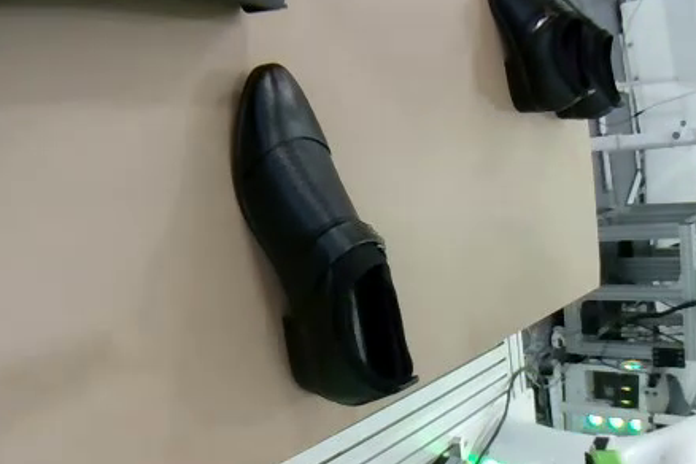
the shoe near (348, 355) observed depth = 41 cm
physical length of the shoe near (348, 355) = 26 cm
